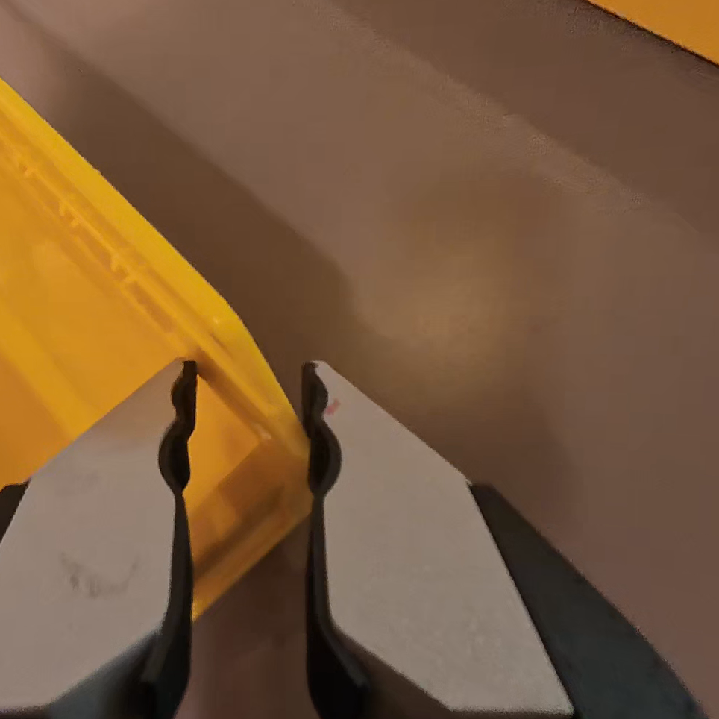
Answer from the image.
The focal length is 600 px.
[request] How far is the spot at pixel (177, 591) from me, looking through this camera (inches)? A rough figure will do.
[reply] 3
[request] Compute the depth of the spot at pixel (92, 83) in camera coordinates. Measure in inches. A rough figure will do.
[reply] 10
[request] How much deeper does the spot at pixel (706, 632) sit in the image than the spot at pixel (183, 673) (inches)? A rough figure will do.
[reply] 4
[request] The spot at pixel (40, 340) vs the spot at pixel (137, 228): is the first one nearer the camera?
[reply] no
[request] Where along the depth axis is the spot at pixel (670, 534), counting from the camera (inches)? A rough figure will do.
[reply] 7
